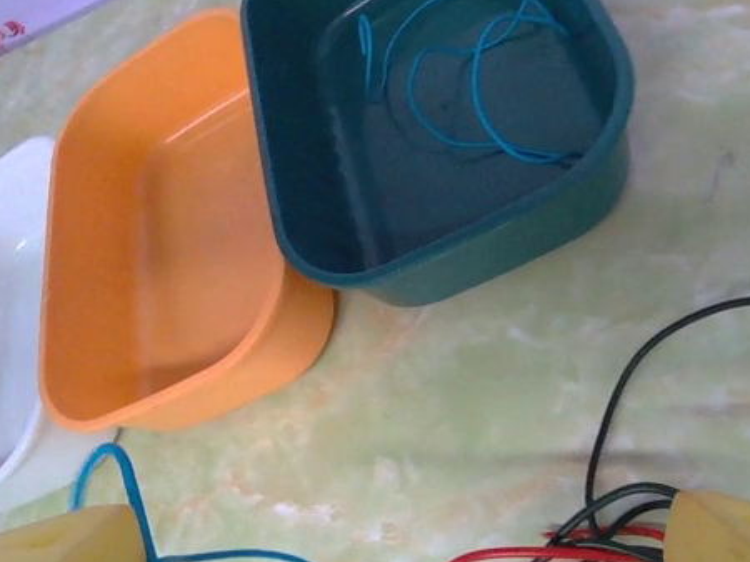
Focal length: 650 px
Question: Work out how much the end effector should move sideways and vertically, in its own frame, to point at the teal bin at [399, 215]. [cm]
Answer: 0.2 to the right; 4.3 down

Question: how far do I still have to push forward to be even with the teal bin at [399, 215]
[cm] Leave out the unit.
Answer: 25.7

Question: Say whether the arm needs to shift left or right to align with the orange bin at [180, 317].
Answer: left

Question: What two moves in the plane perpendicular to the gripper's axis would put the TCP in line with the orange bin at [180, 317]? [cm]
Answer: 13.1 to the left; 11.8 down

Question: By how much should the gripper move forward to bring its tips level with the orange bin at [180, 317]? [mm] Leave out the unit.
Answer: 282

